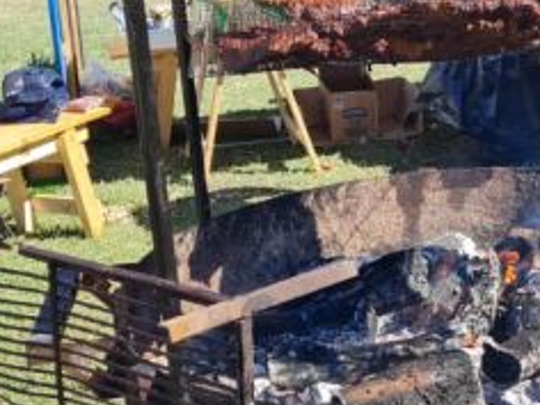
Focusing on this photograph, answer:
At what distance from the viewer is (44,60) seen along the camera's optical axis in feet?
32.9

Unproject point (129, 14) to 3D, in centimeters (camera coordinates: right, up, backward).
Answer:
(-25, 35, -252)

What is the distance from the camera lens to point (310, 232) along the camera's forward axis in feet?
12.7

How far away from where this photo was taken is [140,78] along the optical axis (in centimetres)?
256

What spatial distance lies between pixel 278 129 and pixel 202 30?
4696mm

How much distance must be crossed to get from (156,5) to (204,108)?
122 centimetres

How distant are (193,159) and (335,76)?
4.05 m

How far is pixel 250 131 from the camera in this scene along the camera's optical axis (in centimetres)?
794

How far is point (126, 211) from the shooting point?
680 cm

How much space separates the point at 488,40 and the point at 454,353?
0.73 meters

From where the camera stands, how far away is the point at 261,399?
111 inches

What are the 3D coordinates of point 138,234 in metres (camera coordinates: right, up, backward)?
(-0.61, -0.15, -6.44)

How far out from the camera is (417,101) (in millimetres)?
7807

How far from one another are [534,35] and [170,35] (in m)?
4.34

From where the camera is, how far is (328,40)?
294cm

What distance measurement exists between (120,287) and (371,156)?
16.6 feet

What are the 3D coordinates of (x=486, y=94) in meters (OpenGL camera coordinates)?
(1.23, 0.62, -7.43)

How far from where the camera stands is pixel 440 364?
2998 mm
